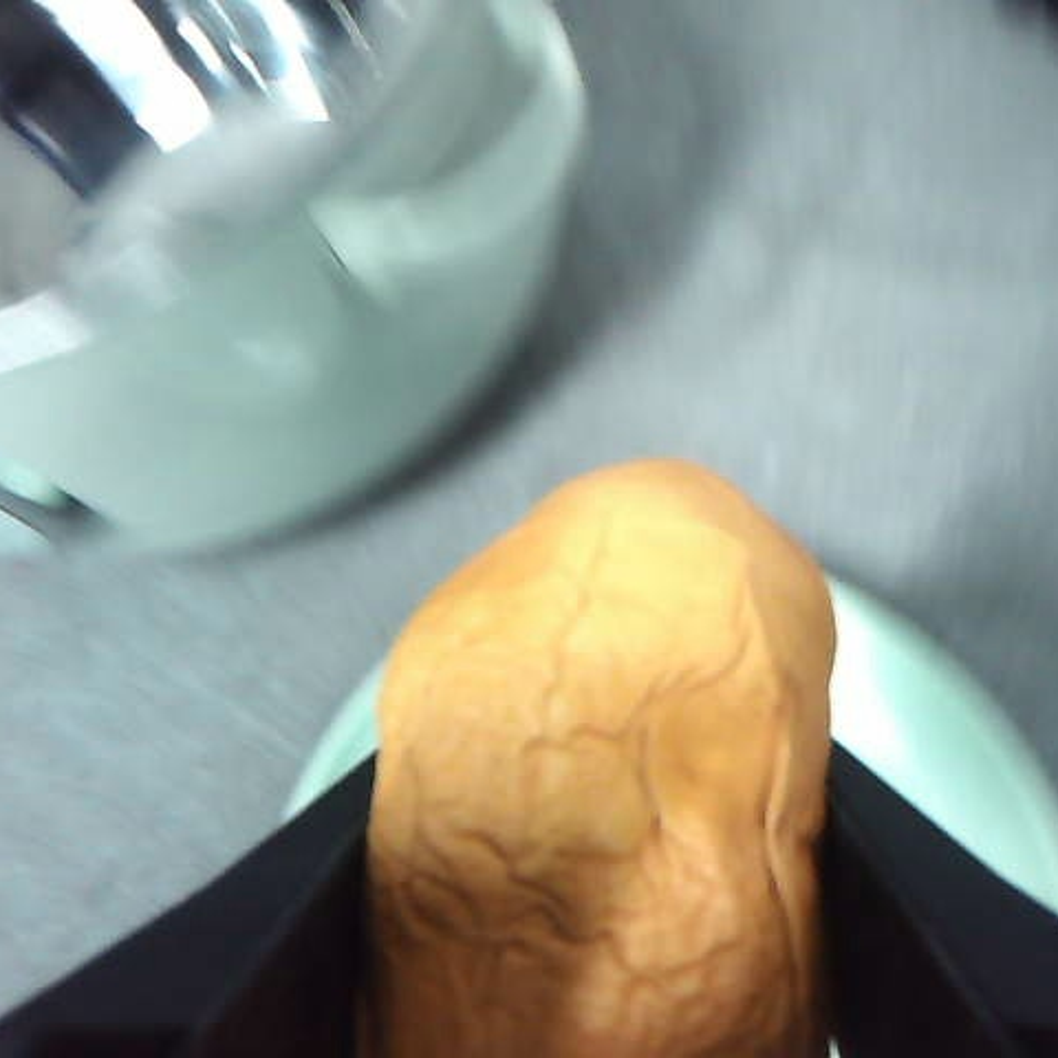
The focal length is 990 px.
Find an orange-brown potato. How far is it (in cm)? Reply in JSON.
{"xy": [600, 803], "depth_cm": 8.5}
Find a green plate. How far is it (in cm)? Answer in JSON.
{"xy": [913, 715], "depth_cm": 26.1}
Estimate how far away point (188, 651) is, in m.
0.32
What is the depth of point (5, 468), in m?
0.23
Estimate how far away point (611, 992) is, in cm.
8.1
